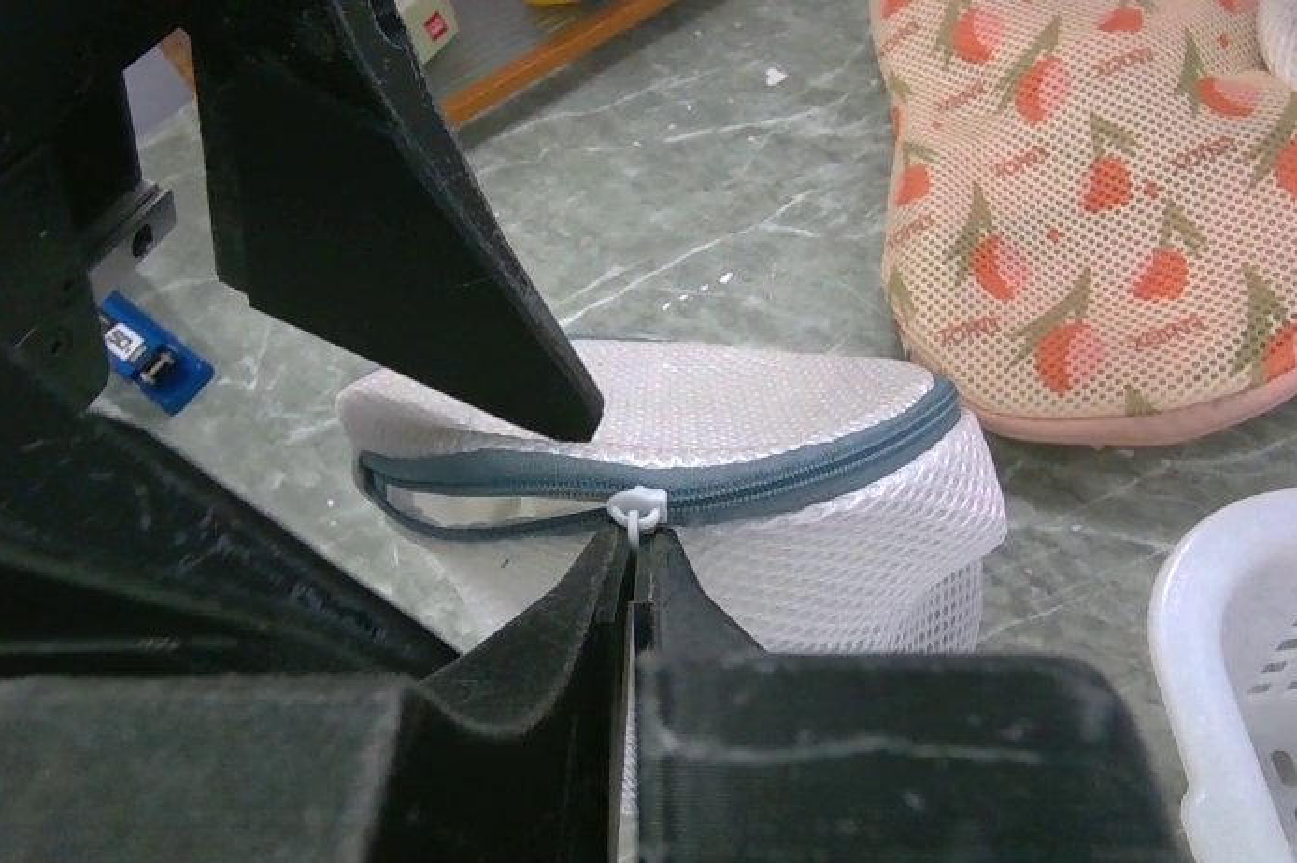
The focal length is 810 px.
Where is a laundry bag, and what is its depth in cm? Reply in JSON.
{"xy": [806, 462], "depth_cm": 15.1}
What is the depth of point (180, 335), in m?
0.445
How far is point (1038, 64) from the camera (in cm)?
33.2
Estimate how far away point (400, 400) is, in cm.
16.1
